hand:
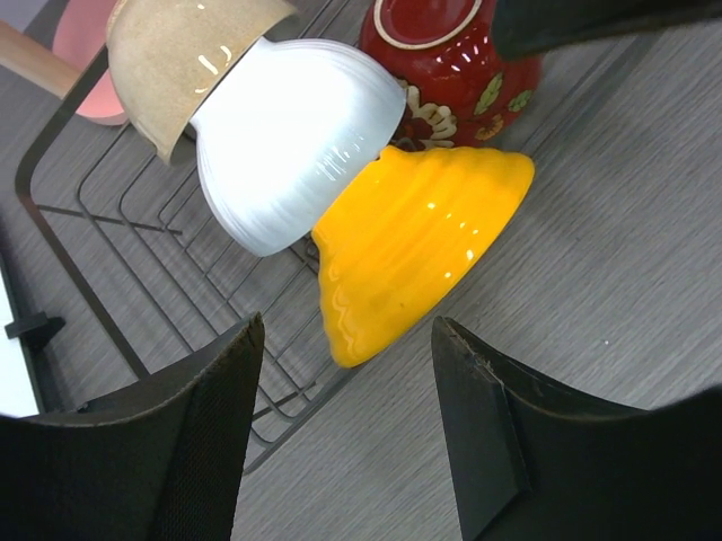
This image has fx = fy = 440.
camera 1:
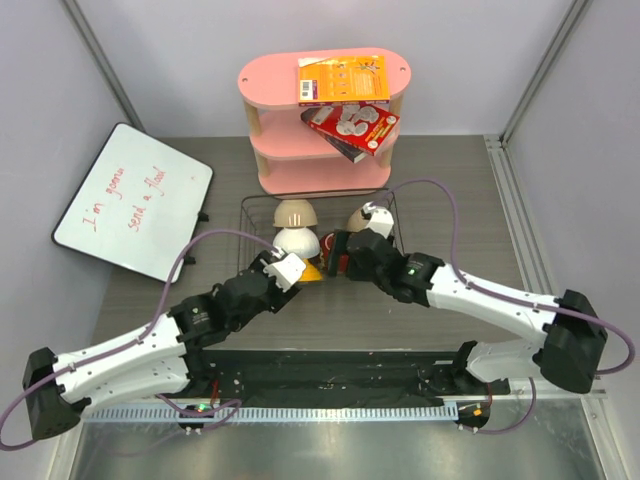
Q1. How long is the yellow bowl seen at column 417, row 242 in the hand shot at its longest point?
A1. I make the yellow bowl seen at column 417, row 242 in the hand shot about 9.8 centimetres.

